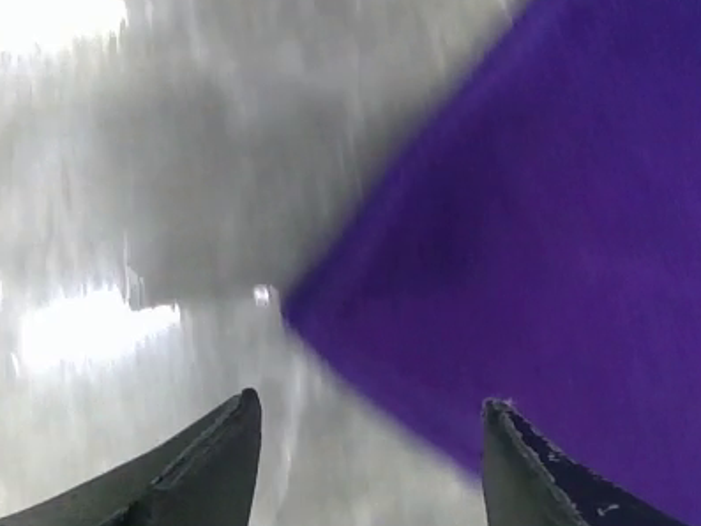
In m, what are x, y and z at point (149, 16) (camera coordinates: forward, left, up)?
(0.159, 0.044, 0.053)

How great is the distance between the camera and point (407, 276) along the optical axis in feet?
0.64

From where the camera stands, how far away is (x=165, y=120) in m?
0.17

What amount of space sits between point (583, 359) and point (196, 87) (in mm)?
140

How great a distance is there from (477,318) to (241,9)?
0.341ft

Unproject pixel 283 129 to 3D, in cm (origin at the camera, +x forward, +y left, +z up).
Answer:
(17.3, 1.6, 3.2)

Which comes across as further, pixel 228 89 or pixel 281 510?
pixel 281 510

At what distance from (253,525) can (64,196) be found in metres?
0.11

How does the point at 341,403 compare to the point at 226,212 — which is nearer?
the point at 226,212

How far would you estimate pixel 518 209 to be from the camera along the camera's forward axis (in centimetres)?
19.3

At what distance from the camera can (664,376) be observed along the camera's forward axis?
224 mm

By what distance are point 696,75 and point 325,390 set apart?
0.448 feet

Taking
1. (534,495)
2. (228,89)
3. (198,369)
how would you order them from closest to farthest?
(534,495) → (228,89) → (198,369)

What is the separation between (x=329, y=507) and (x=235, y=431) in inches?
4.13

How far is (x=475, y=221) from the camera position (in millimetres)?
192

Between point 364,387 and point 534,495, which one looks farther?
point 364,387

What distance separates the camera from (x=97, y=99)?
0.535ft

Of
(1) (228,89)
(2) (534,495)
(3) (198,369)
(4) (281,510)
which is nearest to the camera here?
(2) (534,495)

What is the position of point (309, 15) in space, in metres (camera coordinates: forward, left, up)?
(0.166, 0.009, 0.057)

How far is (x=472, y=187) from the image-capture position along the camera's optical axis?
0.19m

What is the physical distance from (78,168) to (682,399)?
20.1cm

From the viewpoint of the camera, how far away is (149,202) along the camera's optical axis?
173 millimetres

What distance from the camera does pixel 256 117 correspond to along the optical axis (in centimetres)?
17.1
